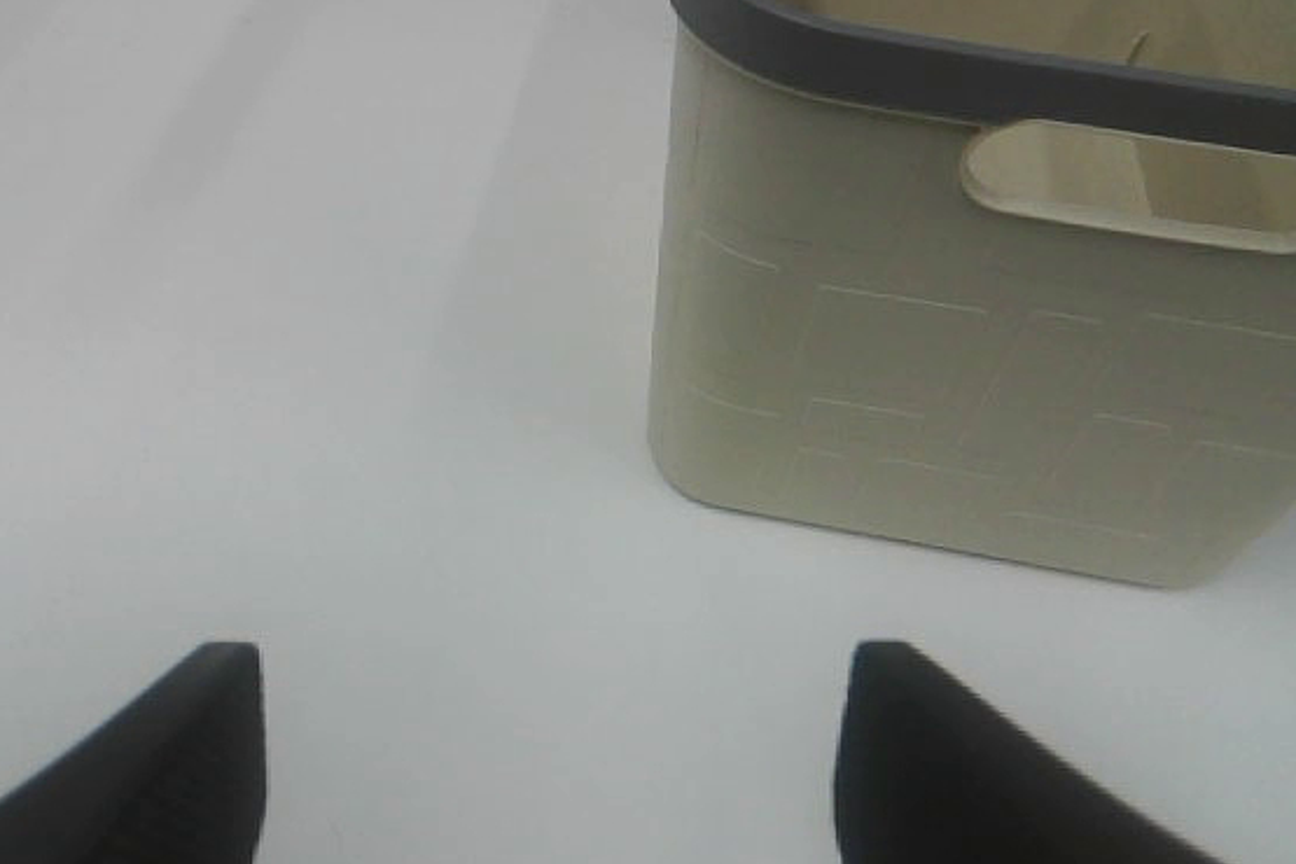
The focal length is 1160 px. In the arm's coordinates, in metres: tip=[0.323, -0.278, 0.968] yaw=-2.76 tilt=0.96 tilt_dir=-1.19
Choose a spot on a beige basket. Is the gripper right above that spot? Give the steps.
Beige basket: pixel (972, 300)
Where the gripper would land: below the picture
Error right in the picture ≈ 0.112 m
Error up in the picture ≈ 0.153 m
Picture right, in the arm's axes = (cos(yaw), sin(yaw)) = (cos(-2.76), sin(-2.76)) = (-0.928, -0.372)
Picture up, in the arm's axes = (-sin(yaw), cos(yaw)) = (0.372, -0.928)
Move = error right × picture right + error up × picture up = 0.112 × (-0.928, -0.372) + 0.153 × (0.372, -0.928) = (-0.047, -0.184) m
Goal = tip + move = (0.323, -0.278) + (-0.047, -0.184) = (0.276, -0.462) m
Length of the move = √((-0.047)² + (-0.184)²) = 0.190 m
Lined up (within 0.02 m)? 0.190 ≥ 0.02, so no
